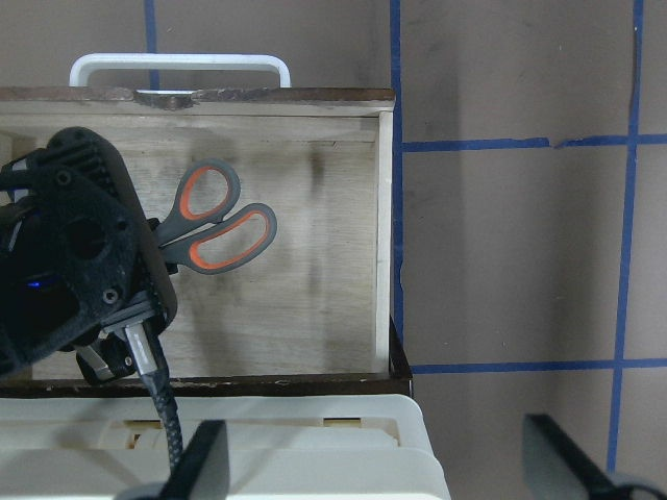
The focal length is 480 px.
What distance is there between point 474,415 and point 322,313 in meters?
0.250

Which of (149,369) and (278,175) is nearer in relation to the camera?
(149,369)

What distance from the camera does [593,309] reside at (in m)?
0.506

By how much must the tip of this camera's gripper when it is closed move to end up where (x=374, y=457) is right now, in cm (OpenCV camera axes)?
(0.7, 4.3, 7.7)

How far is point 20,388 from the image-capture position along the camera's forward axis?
0.309 meters

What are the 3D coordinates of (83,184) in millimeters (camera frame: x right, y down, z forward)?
(-99, -27, 191)

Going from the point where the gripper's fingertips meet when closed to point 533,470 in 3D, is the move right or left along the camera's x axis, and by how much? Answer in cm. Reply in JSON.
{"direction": "right", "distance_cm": 4.4}

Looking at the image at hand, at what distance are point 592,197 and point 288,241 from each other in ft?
1.043

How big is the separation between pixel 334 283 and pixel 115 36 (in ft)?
1.089

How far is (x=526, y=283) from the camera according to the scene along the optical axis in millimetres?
503

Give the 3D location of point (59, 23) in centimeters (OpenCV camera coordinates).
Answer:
(-27.0, -22.5, 47.3)

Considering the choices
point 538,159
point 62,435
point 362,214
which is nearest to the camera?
point 62,435

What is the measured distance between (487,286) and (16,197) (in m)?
0.424

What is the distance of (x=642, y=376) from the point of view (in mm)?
516

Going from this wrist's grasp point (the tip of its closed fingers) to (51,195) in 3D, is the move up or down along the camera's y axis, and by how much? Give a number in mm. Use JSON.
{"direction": "up", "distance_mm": 80}

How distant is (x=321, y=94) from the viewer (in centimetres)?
32.3

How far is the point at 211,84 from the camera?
47.9 cm

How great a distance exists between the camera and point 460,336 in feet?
1.682

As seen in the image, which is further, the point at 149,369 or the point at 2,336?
the point at 149,369

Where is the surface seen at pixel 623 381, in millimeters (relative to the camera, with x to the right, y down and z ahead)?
(310, 139, 518)

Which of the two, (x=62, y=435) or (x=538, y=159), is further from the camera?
(x=538, y=159)

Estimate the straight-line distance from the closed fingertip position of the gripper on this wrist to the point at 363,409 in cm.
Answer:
13.1

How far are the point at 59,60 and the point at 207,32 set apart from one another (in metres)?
0.151

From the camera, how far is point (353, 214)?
38.6 cm

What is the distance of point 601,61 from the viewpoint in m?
0.468

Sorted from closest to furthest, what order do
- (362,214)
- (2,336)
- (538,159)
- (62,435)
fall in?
(2,336), (62,435), (362,214), (538,159)

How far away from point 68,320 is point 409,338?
0.374 meters
